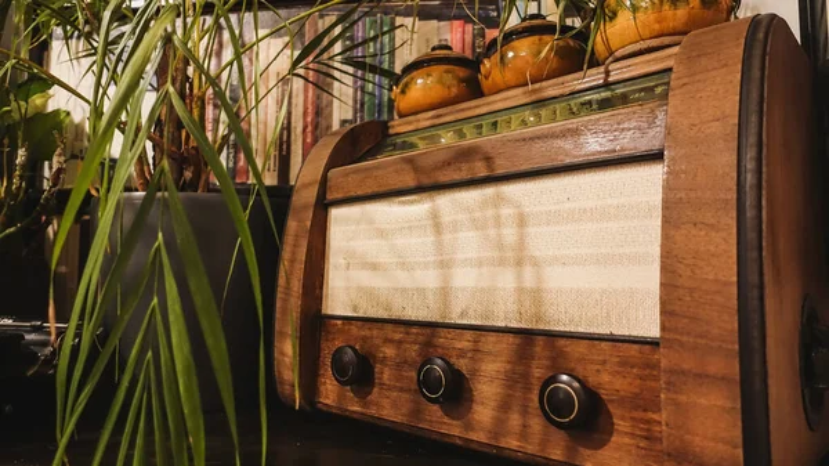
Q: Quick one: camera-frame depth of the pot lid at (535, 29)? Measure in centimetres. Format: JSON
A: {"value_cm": 79.4}
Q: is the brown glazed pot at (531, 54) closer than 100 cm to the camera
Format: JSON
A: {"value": true}
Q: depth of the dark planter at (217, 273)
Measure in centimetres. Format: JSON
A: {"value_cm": 91.0}
